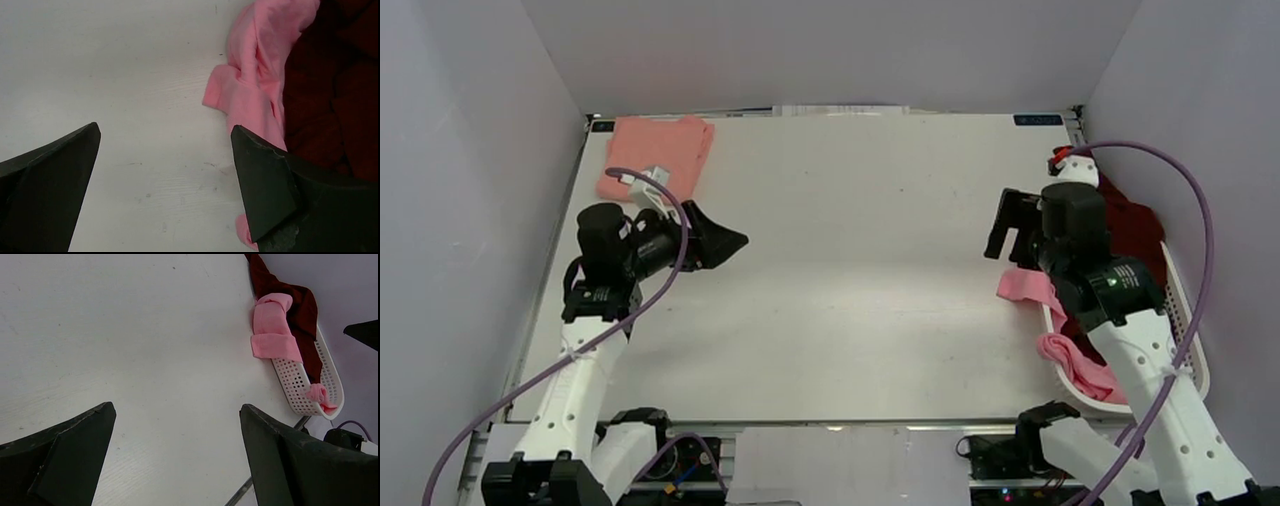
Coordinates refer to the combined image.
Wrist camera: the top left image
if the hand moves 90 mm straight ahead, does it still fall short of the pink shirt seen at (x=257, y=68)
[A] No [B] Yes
B

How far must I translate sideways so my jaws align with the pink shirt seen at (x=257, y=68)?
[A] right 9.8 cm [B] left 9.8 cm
A

